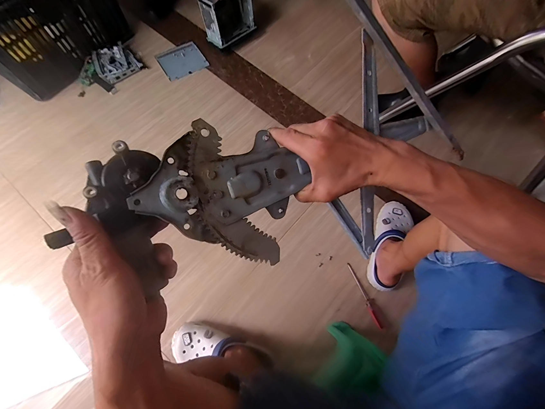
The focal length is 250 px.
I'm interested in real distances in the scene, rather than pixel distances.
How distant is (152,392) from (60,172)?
3.067 feet

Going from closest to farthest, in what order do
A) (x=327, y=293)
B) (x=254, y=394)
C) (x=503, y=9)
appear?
(x=254, y=394) → (x=503, y=9) → (x=327, y=293)

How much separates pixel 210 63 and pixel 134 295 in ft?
3.550

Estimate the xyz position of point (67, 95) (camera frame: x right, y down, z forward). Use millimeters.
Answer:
(-806, -427, 984)

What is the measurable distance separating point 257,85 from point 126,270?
977mm

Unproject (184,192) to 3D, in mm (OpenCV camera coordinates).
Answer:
(-85, -11, 241)

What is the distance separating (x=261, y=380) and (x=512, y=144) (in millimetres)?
1372

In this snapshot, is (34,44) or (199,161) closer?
(199,161)

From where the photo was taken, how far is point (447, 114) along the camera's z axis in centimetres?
109.1

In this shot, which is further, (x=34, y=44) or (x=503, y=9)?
(x=34, y=44)

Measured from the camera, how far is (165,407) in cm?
22.4

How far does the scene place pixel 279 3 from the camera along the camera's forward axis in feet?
4.436

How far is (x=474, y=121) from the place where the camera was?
3.510ft

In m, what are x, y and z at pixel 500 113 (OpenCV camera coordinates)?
(0.930, -0.372, 1.021)

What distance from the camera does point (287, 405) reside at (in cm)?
35.4

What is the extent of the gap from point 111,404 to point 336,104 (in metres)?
1.069

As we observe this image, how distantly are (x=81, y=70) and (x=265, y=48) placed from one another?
2.443ft

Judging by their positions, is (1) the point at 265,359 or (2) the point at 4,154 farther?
(2) the point at 4,154

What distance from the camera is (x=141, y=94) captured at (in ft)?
3.248

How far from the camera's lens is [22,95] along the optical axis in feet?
3.255

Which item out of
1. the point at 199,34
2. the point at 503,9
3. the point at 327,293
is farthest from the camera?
the point at 199,34

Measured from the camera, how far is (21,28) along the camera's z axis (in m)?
0.801

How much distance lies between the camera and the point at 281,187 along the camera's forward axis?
11.89 inches
